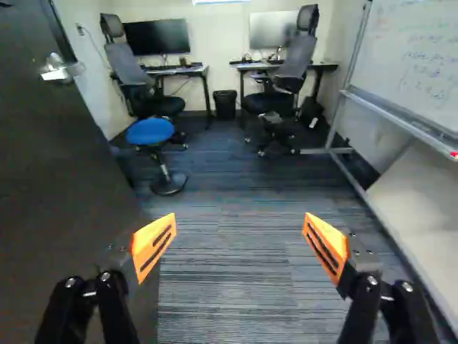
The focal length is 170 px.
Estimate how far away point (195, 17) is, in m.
2.217
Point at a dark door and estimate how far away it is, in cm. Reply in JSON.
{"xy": [64, 165], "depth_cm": 42.1}
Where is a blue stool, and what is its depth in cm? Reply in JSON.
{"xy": [150, 132], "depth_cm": 118.6}
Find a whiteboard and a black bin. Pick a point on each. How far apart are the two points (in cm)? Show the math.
Whiteboard: at (415, 64), depth ≈ 83.0 cm
Black bin: at (226, 104), depth ≈ 269.1 cm
Difference across the image ≈ 121.5 cm
Depth difference = 269.1 - 83.0 = 186.1 cm
Straight-line distance = √(difference across the image² + depth difference²) = √(121.5² + 186.1²) = 222.3 cm
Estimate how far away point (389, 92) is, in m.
1.006
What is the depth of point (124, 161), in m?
1.912
